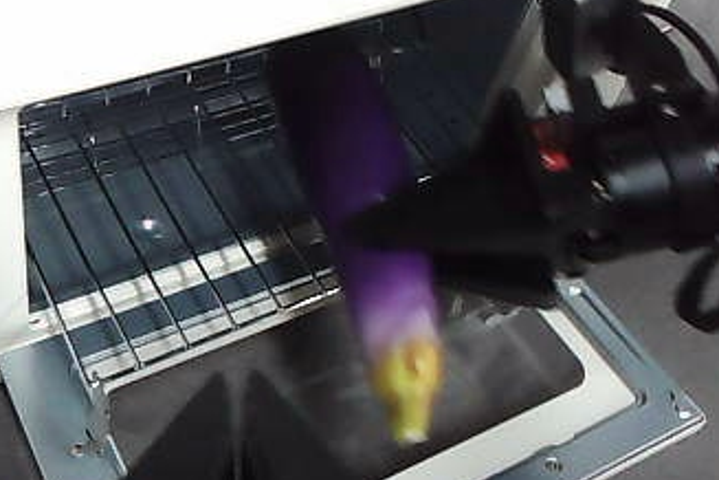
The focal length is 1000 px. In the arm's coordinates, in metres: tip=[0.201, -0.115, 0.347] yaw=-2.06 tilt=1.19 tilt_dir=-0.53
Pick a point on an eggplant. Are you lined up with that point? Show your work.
Eggplant: pixel (326, 93)
Spot straight below the gripper: below the picture
Gap right in the picture ≈ 0.059 m
Gap up in the picture ≈ 0.296 m
Picture right, in the arm's axes = (cos(yaw), sin(yaw)) = (cos(-2.06), sin(-2.06)) = (-0.470, -0.883)
Picture up, in the arm's axes = (-sin(yaw), cos(yaw)) = (0.883, -0.470)
Move = gap right · picture right + gap up · picture up = 0.059 · (-0.470, -0.883) + 0.296 · (0.883, -0.470) = (0.234, -0.191) m
New position = tip + move = (0.201, -0.115) + (0.234, -0.191) = (0.435, -0.306) m
Length of the move = √(0.234² + (-0.191)²) = 0.302 m
Lined up (within 0.02 m)? 0.302 ≥ 0.02, so no
